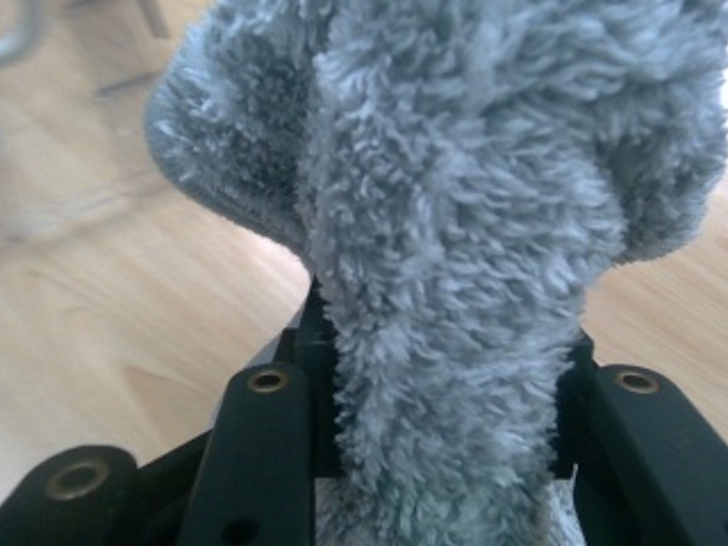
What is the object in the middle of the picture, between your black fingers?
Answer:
It is a fluffy grey plush toy.
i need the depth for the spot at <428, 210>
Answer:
The depth is 6.5 centimetres.
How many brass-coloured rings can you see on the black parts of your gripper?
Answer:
Three rings
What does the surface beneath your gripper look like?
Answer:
It is a pale surface with a wood grain.
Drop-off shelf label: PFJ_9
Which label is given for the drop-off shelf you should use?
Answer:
The drop-off shelf label is PFJ_9.
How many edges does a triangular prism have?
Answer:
A triangular prism has nine edges.
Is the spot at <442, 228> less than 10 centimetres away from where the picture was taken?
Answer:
Yes.
